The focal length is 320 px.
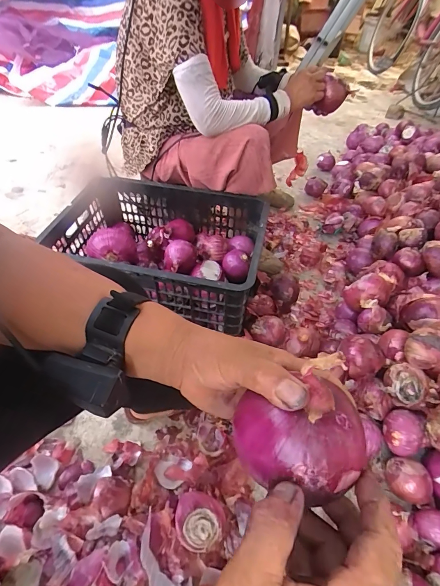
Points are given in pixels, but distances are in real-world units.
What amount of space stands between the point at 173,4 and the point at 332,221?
31.27 inches

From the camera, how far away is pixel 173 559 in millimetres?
553

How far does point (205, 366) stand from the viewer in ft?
0.767

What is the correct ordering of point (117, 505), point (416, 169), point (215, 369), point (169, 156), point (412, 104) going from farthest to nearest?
point (412, 104) → point (416, 169) → point (169, 156) → point (117, 505) → point (215, 369)

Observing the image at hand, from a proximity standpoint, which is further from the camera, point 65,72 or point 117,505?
point 65,72

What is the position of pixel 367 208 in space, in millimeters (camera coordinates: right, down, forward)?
(514, -295, 1123)

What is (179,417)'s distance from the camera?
2.398 feet

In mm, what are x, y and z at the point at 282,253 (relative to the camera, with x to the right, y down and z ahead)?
(211, -134, 1091)

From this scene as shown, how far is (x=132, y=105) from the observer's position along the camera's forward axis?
2.743 feet

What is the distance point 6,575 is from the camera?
537mm

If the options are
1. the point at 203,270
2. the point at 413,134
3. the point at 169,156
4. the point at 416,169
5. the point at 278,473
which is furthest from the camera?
the point at 413,134

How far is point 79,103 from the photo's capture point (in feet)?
6.086

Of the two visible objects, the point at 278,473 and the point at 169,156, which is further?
the point at 169,156

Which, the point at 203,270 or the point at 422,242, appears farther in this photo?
the point at 422,242

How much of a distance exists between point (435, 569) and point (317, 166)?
138.5cm

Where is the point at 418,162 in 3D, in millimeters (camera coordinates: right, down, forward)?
(761, -500, 1236)

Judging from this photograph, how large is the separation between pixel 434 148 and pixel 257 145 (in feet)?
3.494

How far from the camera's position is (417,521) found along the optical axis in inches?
23.00

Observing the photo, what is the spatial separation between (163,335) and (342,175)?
4.281 feet

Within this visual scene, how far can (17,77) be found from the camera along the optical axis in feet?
6.214

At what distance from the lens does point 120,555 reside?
55.7 cm

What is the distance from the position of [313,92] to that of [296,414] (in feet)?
2.785

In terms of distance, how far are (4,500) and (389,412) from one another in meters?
0.761
